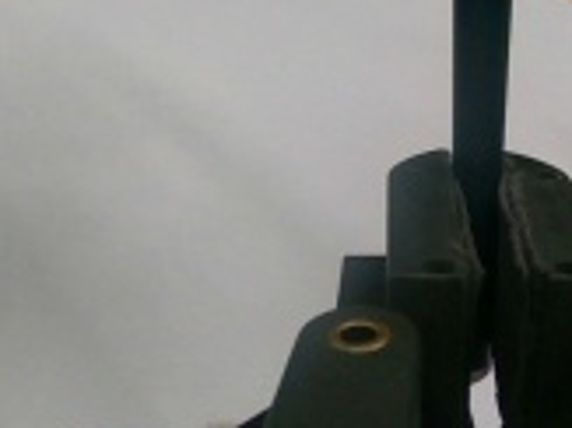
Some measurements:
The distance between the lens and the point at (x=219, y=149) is 312 millimeters.
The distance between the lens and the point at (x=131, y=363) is 224 millimeters.
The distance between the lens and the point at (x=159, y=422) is 208 millimeters.
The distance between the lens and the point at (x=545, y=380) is 77 millimeters.
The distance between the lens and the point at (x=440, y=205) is 93 millimeters.
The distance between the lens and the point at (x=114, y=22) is 400 millimeters.
